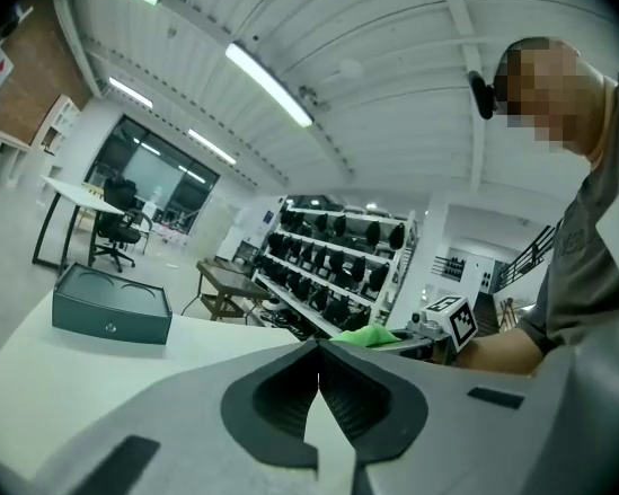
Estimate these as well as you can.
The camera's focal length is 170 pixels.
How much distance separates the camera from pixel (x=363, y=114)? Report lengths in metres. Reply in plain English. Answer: Depth: 1.70 m.
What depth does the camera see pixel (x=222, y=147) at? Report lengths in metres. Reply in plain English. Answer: Maybe 3.51 m.
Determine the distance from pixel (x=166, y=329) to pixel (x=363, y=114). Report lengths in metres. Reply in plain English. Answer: It comes to 2.45 m.
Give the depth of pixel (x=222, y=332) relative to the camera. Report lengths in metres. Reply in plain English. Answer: About 0.46 m.
